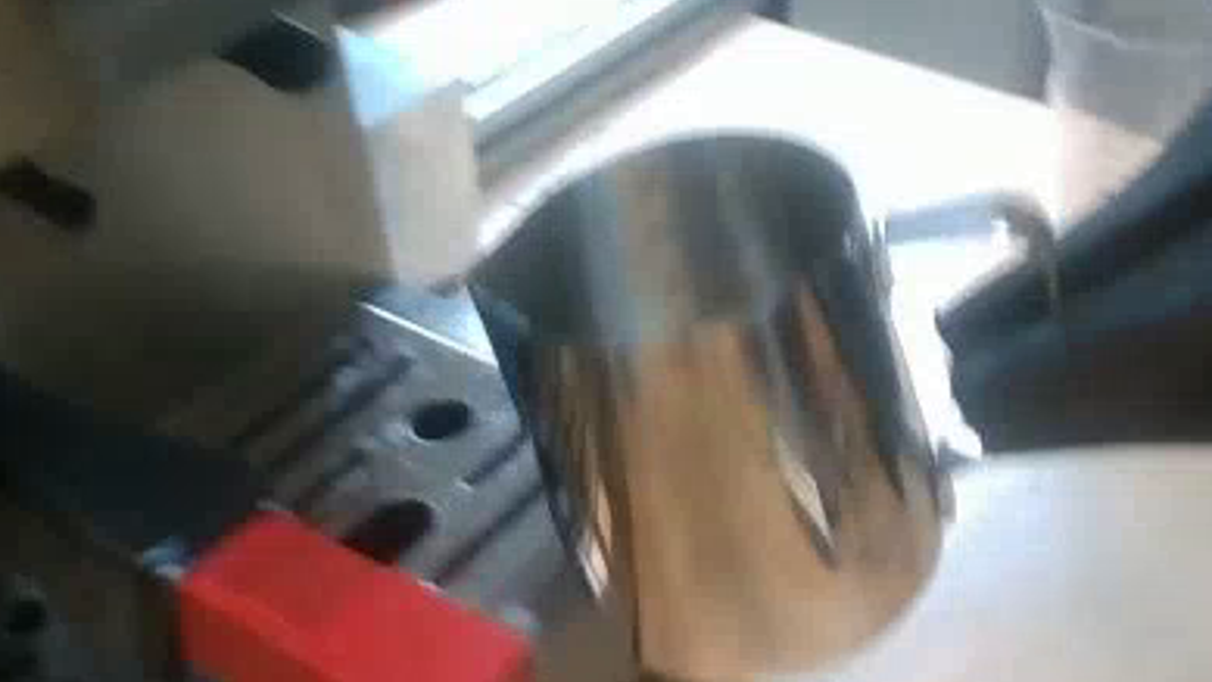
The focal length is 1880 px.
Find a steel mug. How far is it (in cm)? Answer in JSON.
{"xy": [715, 527], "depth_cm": 36.2}
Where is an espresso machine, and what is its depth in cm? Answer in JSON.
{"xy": [79, 590], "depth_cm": 26.7}
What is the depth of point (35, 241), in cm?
44.8
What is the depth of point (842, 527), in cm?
36.7
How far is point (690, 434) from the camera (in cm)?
35.1
